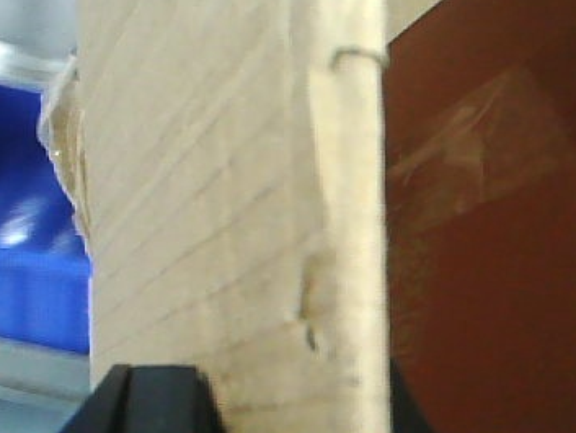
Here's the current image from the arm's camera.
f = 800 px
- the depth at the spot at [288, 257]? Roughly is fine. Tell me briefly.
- Around 88mm.
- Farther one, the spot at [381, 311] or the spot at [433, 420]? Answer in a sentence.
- It's the spot at [433, 420].
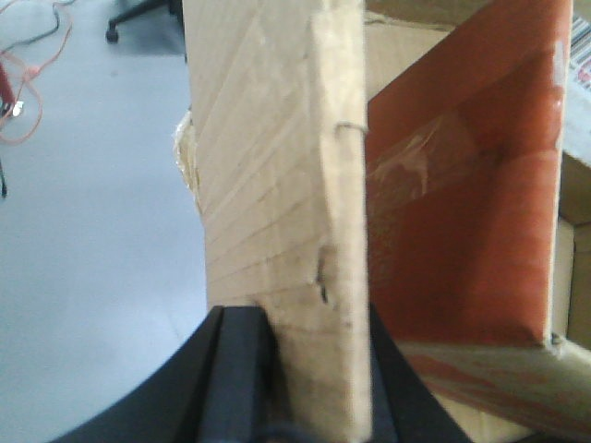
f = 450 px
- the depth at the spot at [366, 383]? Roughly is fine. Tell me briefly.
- Around 70mm.
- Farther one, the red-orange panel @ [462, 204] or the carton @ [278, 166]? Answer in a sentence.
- It's the red-orange panel.
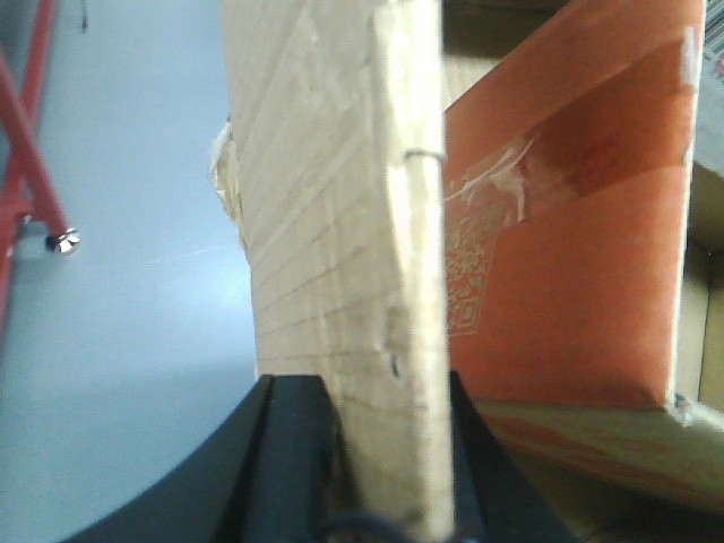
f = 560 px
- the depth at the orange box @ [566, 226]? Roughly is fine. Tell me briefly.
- Around 182mm.
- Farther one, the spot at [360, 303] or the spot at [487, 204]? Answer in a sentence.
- It's the spot at [487, 204].
